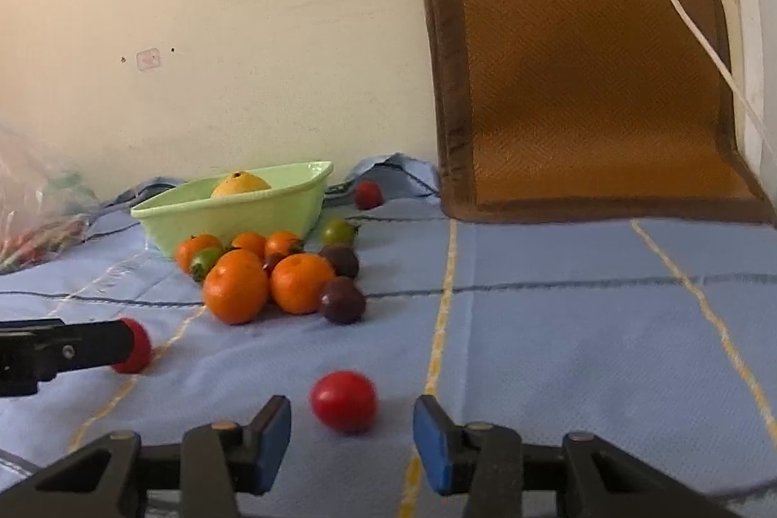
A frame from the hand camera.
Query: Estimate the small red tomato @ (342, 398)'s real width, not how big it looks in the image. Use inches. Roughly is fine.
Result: 1 in
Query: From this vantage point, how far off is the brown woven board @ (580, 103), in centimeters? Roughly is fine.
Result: 42 cm
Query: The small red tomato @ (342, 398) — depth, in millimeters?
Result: 172 mm
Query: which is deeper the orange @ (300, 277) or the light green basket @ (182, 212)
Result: The light green basket
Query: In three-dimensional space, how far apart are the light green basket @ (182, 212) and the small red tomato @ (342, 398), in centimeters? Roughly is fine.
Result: 25 cm
